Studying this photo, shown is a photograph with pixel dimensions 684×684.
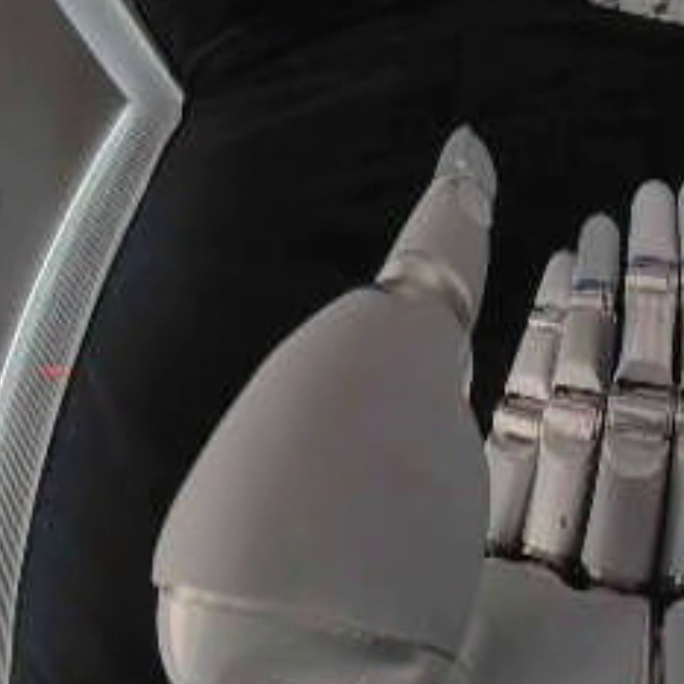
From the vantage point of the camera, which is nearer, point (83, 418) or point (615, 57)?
point (615, 57)

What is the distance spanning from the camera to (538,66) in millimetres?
796

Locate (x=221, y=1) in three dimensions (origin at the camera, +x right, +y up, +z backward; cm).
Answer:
(-48.6, 95.9, -124.7)

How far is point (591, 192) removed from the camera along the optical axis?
62.3 cm

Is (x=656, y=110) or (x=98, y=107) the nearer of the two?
(x=656, y=110)

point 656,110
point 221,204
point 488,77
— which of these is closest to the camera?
point 656,110

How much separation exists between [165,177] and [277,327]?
0.887 metres

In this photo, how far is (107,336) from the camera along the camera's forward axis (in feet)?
3.955

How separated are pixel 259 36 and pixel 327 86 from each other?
45.3 centimetres

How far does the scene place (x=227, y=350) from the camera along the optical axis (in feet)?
3.013

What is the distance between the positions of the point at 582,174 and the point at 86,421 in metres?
1.378

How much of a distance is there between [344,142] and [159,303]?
2.064 ft

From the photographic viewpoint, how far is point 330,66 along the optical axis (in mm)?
1183

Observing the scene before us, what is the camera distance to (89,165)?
4.171ft

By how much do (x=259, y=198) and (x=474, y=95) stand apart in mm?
596

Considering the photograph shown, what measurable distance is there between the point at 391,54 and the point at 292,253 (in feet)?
1.916

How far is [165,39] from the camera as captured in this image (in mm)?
1392

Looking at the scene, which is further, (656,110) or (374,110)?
(374,110)

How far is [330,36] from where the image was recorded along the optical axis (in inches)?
49.94

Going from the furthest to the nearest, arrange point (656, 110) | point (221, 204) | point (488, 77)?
point (221, 204) → point (488, 77) → point (656, 110)

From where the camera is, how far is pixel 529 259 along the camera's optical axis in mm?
642

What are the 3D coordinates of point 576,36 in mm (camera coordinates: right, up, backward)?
(558, 625, -774)

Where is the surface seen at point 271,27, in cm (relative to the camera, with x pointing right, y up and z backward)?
(-30.2, 91.0, -132.2)
